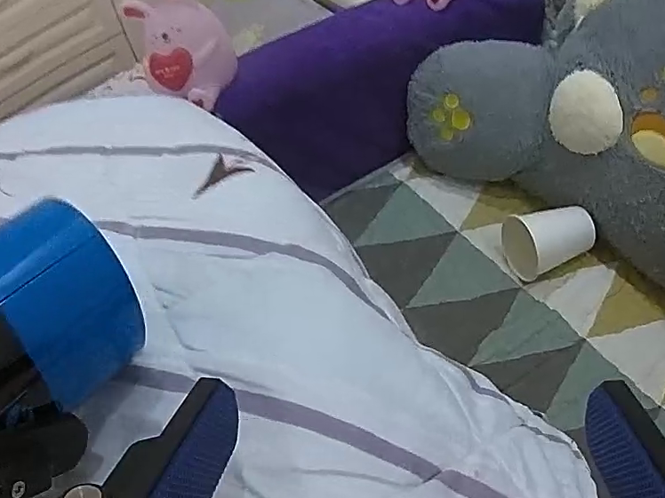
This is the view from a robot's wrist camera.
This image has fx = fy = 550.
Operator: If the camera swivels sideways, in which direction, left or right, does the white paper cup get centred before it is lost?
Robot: right
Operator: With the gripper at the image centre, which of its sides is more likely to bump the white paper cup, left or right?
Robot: right
